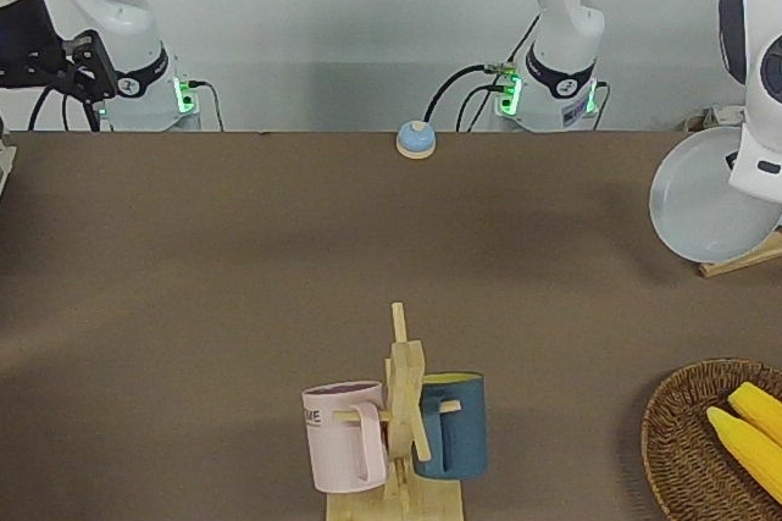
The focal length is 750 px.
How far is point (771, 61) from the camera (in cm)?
65.4
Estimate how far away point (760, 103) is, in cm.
67.8
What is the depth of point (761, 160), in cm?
78.1
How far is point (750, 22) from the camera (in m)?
0.693
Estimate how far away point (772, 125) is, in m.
0.692
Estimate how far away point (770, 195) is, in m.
0.786
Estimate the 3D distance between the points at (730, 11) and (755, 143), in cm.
14.6
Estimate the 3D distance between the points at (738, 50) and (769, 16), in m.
0.042
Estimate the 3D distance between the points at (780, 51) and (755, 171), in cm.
16.9
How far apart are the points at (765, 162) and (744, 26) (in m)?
0.153
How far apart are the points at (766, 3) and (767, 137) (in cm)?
13.6
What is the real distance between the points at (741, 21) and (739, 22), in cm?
0.2
